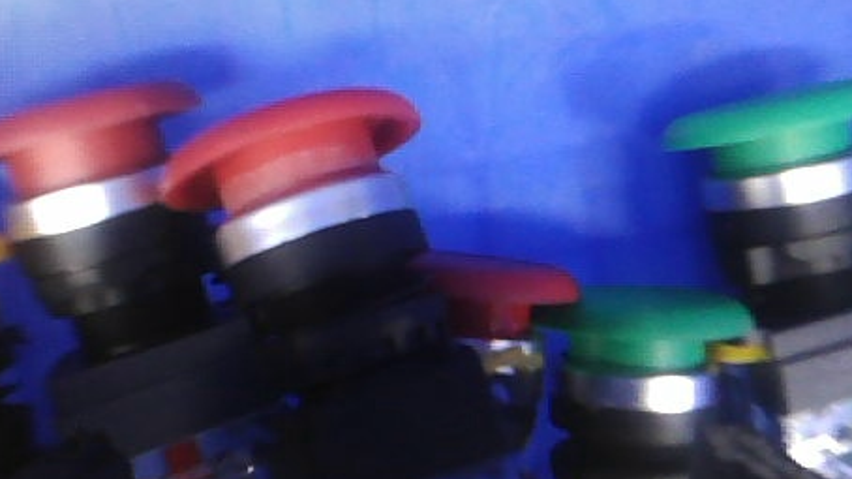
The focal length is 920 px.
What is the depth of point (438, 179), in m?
0.17
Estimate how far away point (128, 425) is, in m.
0.14
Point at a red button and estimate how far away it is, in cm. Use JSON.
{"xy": [94, 136], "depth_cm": 12.9}
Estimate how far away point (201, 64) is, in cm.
16.1
